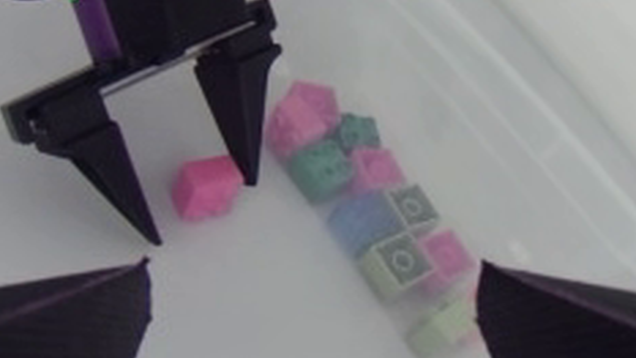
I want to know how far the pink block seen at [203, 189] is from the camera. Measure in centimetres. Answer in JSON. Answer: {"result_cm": 33.2}
